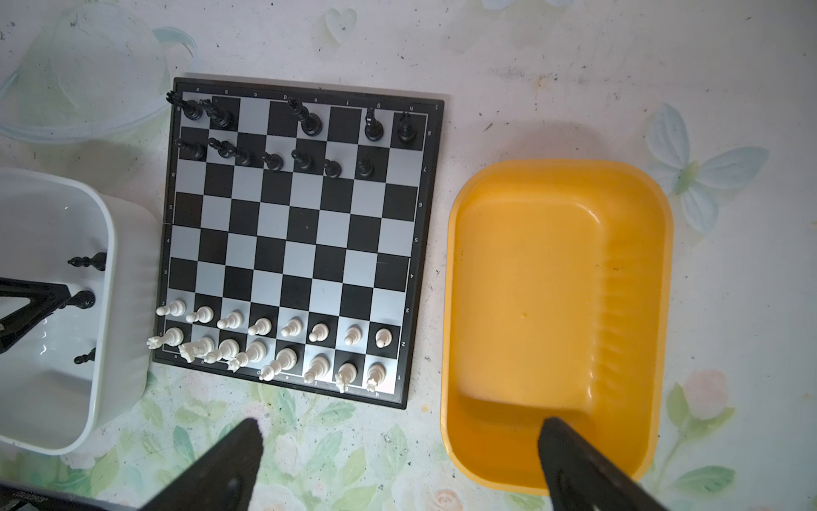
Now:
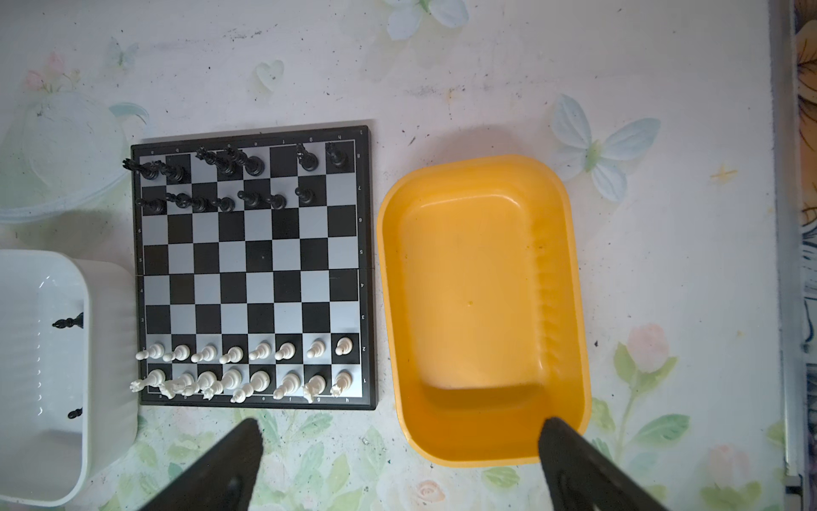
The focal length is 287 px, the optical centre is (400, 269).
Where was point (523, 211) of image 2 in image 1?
[600, 225]
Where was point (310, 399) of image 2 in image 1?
[342, 388]
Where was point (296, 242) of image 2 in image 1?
[346, 217]
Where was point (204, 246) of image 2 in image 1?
[243, 204]
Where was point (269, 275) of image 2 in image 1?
[312, 248]
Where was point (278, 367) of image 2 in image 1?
[308, 347]
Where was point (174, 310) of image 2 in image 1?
[201, 268]
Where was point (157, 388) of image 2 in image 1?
[175, 349]
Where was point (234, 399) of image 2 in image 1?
[262, 375]
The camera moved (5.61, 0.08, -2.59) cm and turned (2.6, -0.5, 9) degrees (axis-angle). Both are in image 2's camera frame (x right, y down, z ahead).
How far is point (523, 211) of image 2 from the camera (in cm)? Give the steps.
In image 1: (600, 225)
Lens distortion: small
Corrected for the turn = (600, 225) rotated by (-2.6, 0.5, -9) degrees = (594, 207)
Parallax in x = 594 - 523 = 71 px
Pixels from centre = 594 - 400 = 194 px
Depth = (focal length × move right - pixels from centre × move ahead) / parallax = (287 × 5.61 - 194 × (-2.59)) / 71 = (1610.07 - (-502.46)) / 71 = 2112.53 / 71 = 29.8 cm
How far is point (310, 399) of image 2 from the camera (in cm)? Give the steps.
In image 1: (342, 388)
Lens distortion: small, but non-square pixels can throw off triangulation
Depth ≈ 28.4 cm
